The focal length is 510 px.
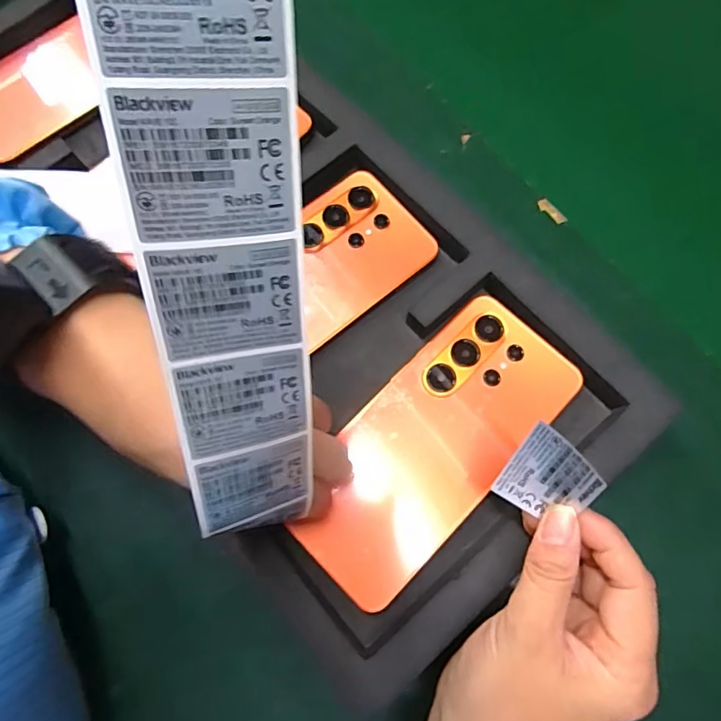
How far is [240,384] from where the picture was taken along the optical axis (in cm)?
16.2

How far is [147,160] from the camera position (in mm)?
119

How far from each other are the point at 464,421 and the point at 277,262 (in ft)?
0.552

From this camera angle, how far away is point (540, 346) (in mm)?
283

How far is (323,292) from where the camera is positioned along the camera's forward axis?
12.05 inches

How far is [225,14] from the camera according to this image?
105mm

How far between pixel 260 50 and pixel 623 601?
22.1 cm

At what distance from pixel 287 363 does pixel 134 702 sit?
22.5 cm

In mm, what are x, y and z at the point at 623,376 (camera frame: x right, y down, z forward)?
(138, 9, 266)

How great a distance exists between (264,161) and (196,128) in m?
0.017

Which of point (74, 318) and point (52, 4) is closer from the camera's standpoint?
point (74, 318)

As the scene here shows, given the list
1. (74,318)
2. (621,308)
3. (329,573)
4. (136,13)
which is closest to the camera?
(136,13)

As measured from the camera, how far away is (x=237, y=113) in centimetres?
11.6

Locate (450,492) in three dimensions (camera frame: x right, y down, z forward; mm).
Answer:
(47, 69, 267)

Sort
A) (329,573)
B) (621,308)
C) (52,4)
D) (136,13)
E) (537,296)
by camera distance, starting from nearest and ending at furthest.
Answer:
(136,13), (329,573), (537,296), (621,308), (52,4)

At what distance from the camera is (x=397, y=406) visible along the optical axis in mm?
277

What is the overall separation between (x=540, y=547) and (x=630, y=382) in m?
0.108

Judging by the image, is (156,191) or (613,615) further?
(613,615)

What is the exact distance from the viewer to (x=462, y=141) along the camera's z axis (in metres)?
0.350

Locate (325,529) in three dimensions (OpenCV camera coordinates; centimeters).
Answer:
(-1.8, 8.8, 26.4)

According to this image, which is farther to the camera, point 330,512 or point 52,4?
point 52,4

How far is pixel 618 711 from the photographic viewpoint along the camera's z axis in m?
0.186
